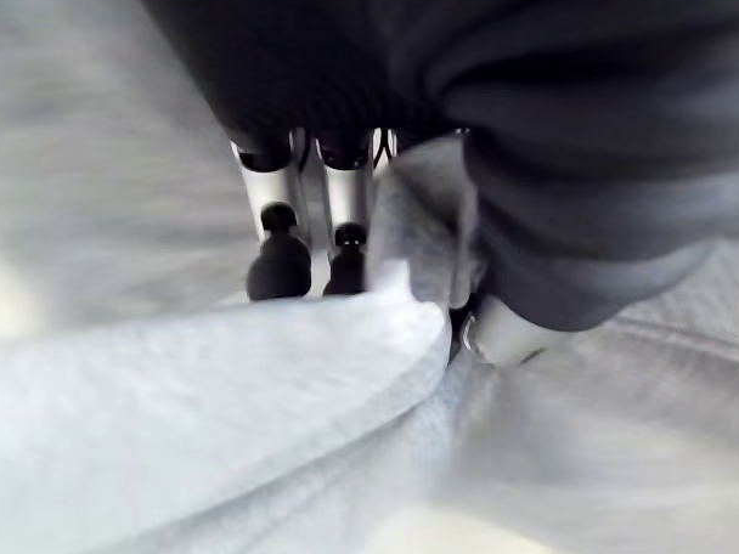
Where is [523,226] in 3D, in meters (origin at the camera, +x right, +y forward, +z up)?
(0.030, 0.074, 0.010)

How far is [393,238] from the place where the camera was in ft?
0.333

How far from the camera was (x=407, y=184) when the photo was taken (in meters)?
0.102

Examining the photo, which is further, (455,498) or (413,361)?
(455,498)

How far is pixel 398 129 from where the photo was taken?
0.310 feet

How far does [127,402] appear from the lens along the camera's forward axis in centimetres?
10.3

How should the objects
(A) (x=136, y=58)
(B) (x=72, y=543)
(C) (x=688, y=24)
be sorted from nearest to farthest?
(C) (x=688, y=24) < (B) (x=72, y=543) < (A) (x=136, y=58)

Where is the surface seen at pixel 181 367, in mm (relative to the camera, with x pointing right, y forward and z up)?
(-51, 104, -25)

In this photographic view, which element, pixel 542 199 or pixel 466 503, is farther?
pixel 466 503

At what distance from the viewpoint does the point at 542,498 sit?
0.511 ft

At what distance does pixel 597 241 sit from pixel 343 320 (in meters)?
0.061

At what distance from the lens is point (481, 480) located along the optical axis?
0.162 m

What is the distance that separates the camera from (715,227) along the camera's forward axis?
0.061 meters

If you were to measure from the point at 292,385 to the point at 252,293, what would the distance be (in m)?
0.032

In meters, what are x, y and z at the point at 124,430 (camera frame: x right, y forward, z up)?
(-0.067, 0.103, -0.042)

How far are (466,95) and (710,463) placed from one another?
17.2 centimetres

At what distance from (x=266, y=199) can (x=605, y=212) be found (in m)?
0.096

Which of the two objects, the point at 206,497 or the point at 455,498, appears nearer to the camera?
the point at 206,497

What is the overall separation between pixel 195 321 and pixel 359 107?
0.233 feet

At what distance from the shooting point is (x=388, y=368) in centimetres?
10.4

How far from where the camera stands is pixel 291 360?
0.340ft

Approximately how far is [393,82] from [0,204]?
0.762ft

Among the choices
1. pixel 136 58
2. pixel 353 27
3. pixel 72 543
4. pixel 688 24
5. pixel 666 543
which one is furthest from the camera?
pixel 136 58
